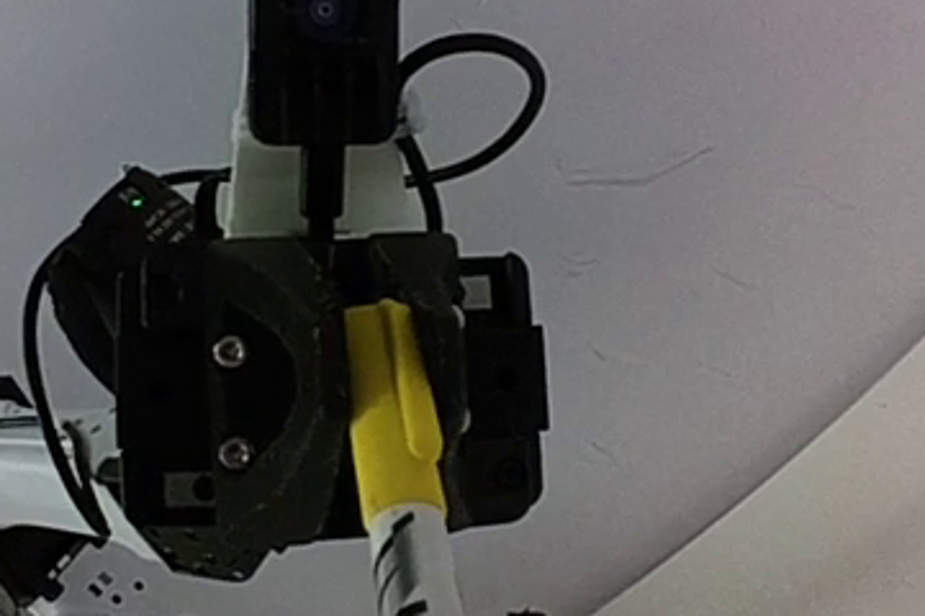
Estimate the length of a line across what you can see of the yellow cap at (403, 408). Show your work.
Physical span ≈ 1.1 cm
Edges: (353, 416), (432, 405)
Apparent span = √((432 - 353)² + (416 - 405)²) = 80 px
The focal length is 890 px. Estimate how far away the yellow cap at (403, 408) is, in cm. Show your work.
Distance from the camera = focal length · physical span / apparent span = 890 · 1.1 / 80 = 12.2 cm
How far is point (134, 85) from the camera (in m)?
0.65
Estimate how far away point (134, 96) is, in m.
0.65
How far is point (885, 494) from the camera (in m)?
0.54
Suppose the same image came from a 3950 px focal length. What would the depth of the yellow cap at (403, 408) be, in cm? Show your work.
Distance from the camera = focal length · physical span / apparent span = 3950 · 1.1 / 80 = 54.3 cm
